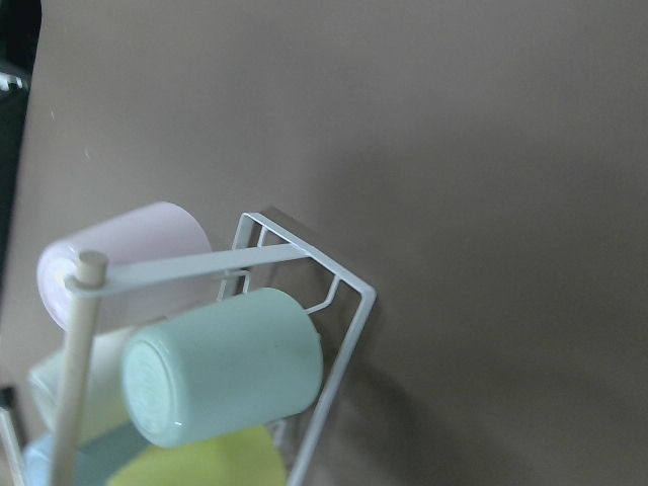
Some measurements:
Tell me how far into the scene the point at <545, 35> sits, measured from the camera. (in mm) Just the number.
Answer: 253
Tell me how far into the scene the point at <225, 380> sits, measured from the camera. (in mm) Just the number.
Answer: 219
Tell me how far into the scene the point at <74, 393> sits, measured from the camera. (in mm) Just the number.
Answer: 246
